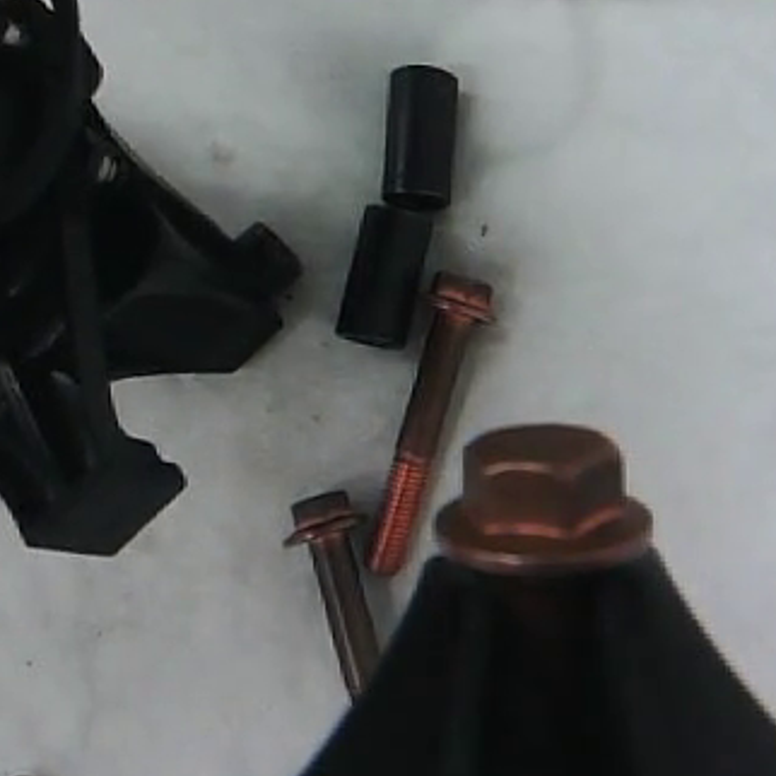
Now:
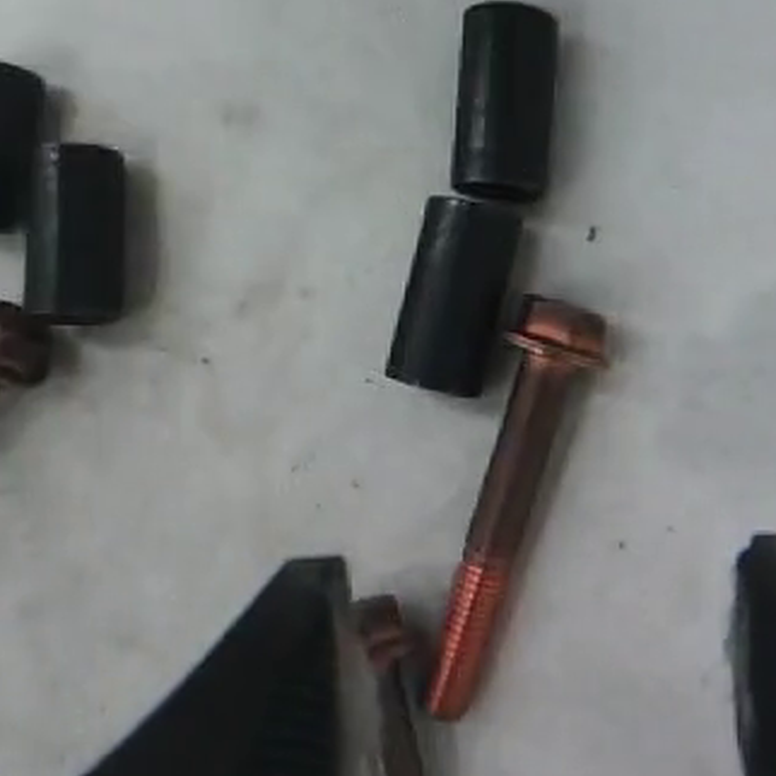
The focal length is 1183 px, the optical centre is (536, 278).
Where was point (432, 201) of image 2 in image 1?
[368, 208]
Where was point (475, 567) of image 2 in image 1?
[403, 464]
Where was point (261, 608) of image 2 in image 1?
on the gripper
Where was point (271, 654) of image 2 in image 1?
on the gripper
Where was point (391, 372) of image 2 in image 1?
[339, 332]
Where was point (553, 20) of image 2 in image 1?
[453, 78]
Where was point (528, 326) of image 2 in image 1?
[437, 290]
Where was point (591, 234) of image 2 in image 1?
[484, 231]
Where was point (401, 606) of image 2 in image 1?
[351, 499]
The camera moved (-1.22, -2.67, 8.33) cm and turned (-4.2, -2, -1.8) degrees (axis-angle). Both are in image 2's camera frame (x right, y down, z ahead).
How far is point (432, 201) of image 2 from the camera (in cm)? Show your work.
Same point in image 1: (368, 208)
Lens distortion: small
Without the rotation = (368, 208) rotated by (4.2, 2, 1.8) degrees = (413, 116)
Disparity in y = 116 − 201 = -85 px
Pixels from centre = 116 − 278 = -162 px
Depth = (focal length × move down − pixels from centre × move ahead) ÷ disparity = (1183 × (-2.67) − (-162) × 8.33) ÷ (-85) = (-3158.61 − (-1349.46)) ÷ (-85) = -1809.15 ÷ (-85) = 21.3 cm
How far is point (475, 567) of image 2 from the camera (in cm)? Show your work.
Same point in image 1: (403, 464)
Lens distortion: small
Without the rotation = (403, 464) rotated by (4.2, 2, 1.8) degrees = (441, 372)
Disparity in y = 372 − 567 = -195 px
Pixels from centre = 372 − 278 = 94 px
Depth = (focal length × move down − pixels from centre × move ahead) ÷ disparity = (1183 × (-2.67) − 94 × 8.33) ÷ (-195) = (-3158.61 − 783.02) ÷ (-195) = -3941.63 ÷ (-195) = 20.2 cm
